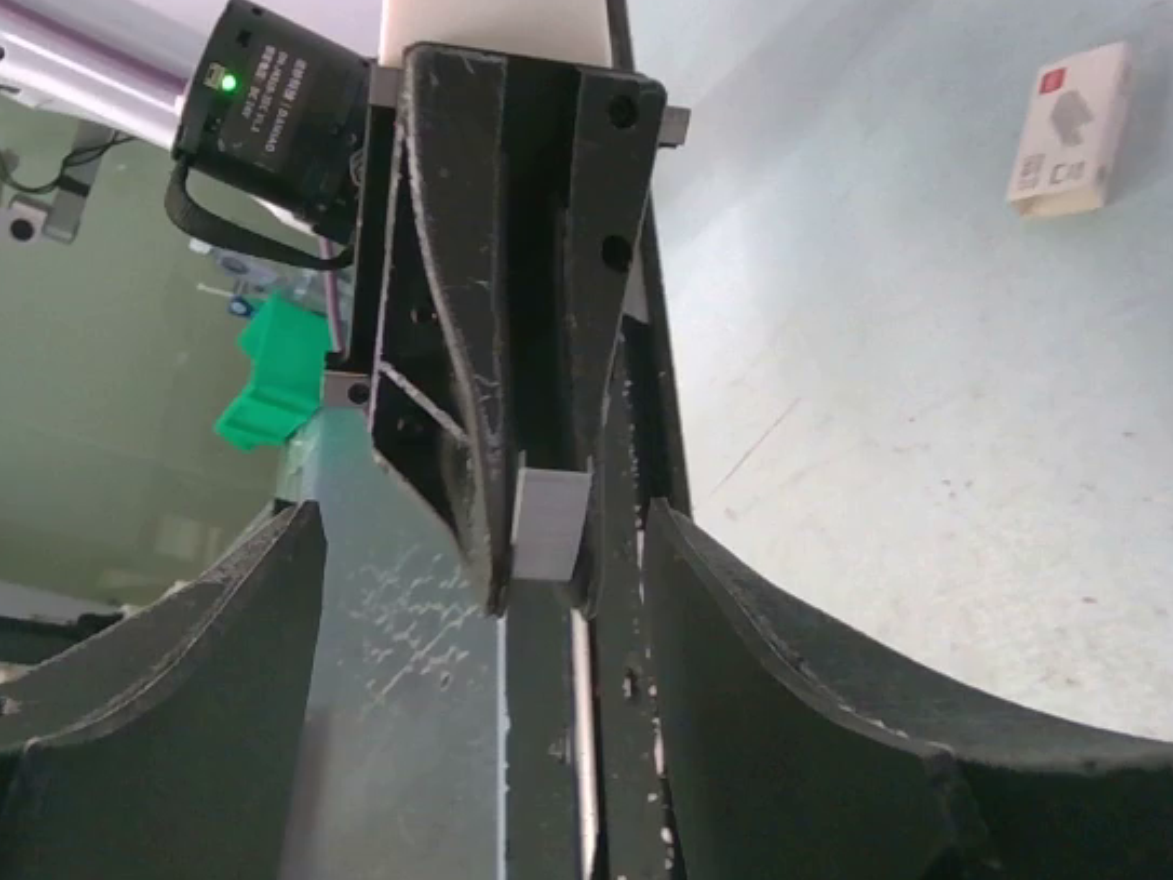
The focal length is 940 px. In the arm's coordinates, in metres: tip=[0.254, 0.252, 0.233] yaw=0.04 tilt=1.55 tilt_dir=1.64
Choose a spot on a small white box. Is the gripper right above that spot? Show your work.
Small white box: pixel (1079, 91)
Spot straight below the gripper: (1163, 753)
Offset right in the picture ≈ 0.067 m, after correcting for the viewing angle (in raw pixels, the point is left of the landing spot)
Offset up in the picture ≈ 0.203 m
Picture right, in the arm's axes = (cos(yaw), sin(yaw)) = (cos(0.04), sin(0.04)) = (0.999, 0.040)
Picture up, in the arm's axes = (-sin(yaw), cos(yaw)) = (-0.040, 0.999)
Move = offset right × picture right + offset up × picture up = 0.067 × (0.999, 0.040) + 0.203 × (-0.040, 0.999) = (0.059, 0.205) m
Goal = tip + move = (0.254, 0.252) + (0.059, 0.205) = (0.313, 0.457) m
Distance to move = √(0.059² + 0.205²) = 0.213 m
Lined up (within 0.02 m)? 0.213 ≥ 0.02, so no
